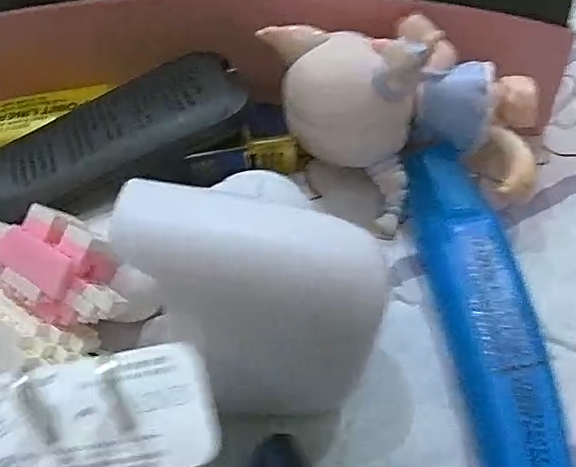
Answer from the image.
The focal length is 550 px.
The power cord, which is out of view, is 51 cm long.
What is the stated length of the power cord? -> 51 cm
Work out how far the point at pixel (61,165) is from the camera's viewpoint. Use cm. -> 13.9 centimeters
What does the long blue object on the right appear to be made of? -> It appears to be made of plastic.
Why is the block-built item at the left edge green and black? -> It is not; it is pink and cream.
Work out how far the point at pixel (61,165) is from the point at pixel (101,444). Use cm. -> 8.7 centimeters
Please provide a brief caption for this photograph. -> Assorted small objects on a white surface
